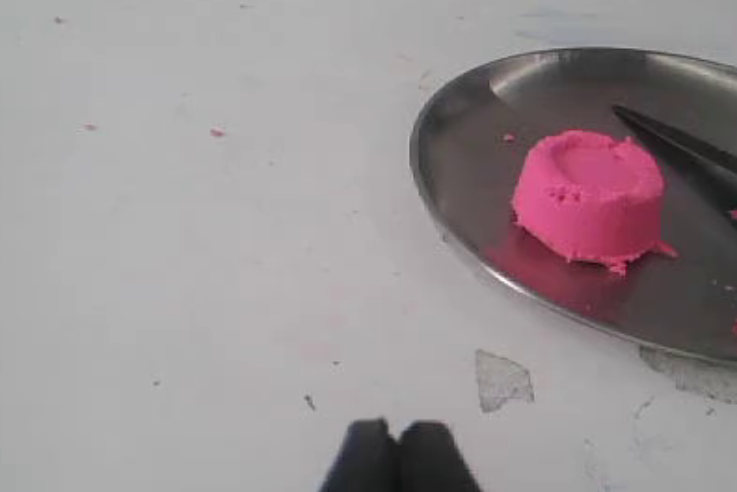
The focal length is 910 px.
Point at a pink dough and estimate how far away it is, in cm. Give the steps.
Location: (590, 196)
Opposite edges: (515, 217), (663, 191)
Size in the image = sqrt((663 - 515)^2 + (217 - 191)^2) = 150 px
Physical size ≈ 6.4 cm
Depth = focal length * physical size / size in the image = 910 * 6.4 / 150 = 38.8 cm
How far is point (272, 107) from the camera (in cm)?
49.1
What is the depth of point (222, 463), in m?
0.307
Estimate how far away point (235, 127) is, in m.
0.472
